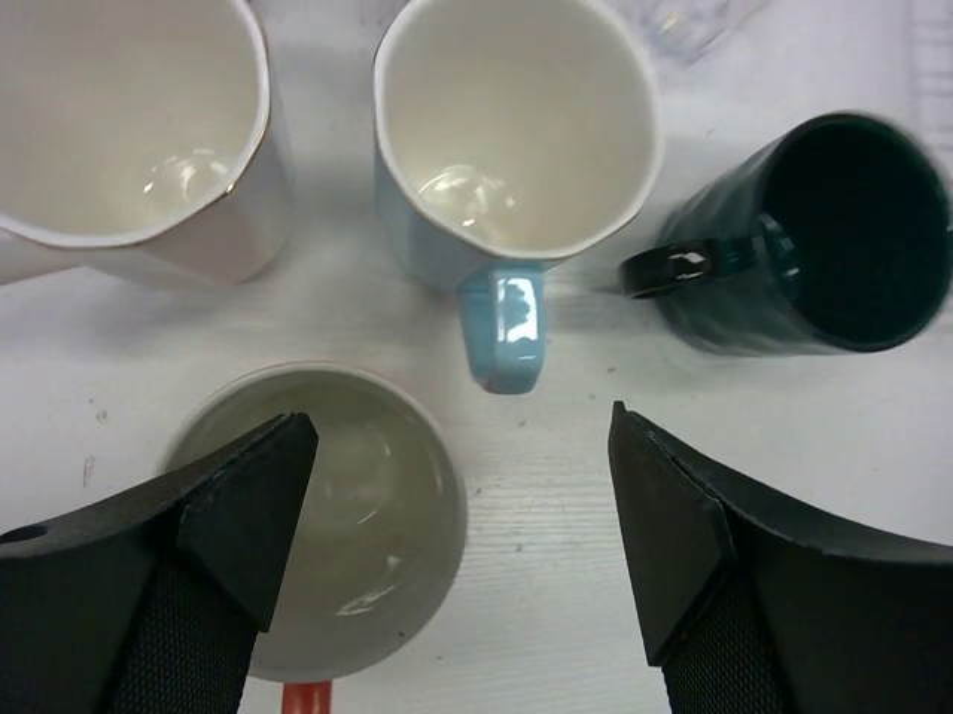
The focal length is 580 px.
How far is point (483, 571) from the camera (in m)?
0.260
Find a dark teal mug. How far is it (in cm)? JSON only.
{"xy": [815, 249], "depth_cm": 27.5}
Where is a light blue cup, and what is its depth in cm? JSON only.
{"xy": [501, 204], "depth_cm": 27.0}
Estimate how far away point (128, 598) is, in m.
0.077
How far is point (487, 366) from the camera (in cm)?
17.4
